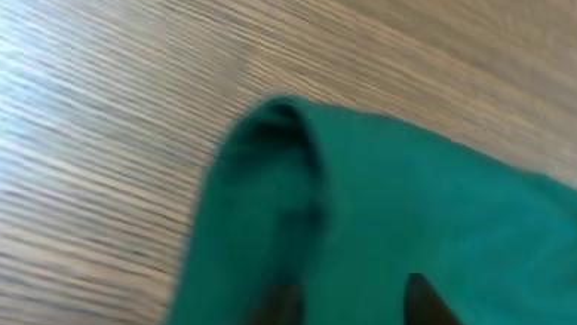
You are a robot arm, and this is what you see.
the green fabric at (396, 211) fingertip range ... 10 centimetres
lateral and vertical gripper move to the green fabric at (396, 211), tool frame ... right: 2 centimetres; down: 4 centimetres
